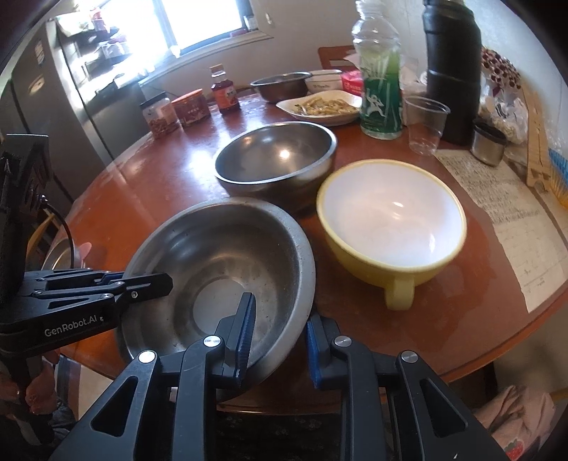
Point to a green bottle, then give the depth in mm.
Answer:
(380,92), 225 mm

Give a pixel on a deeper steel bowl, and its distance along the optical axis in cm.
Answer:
(277, 160), 22.1 cm

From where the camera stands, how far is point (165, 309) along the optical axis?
0.502ft

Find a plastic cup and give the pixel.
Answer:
(424,122)

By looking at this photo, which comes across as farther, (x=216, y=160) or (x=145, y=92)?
(x=145, y=92)

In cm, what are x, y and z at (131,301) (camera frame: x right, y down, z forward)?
(-10.2, 4.1, 12.2)

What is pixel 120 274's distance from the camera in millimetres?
143

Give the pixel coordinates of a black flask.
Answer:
(453,67)

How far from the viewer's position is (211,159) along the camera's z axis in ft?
1.12

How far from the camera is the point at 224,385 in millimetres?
67

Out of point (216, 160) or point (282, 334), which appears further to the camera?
point (216, 160)

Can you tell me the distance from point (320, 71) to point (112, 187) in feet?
2.23

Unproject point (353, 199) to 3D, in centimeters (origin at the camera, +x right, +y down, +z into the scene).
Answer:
(6.2, -3.6, 17.7)

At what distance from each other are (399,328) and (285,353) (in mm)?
89

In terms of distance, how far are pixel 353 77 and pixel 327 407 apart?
0.51m

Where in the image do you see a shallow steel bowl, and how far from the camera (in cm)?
(220, 277), 17.2 cm

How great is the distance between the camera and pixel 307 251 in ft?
0.39

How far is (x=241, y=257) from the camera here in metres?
0.17

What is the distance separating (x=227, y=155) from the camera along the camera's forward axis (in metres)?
0.21

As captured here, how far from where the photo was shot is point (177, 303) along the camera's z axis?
0.525 feet

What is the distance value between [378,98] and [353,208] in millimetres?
195
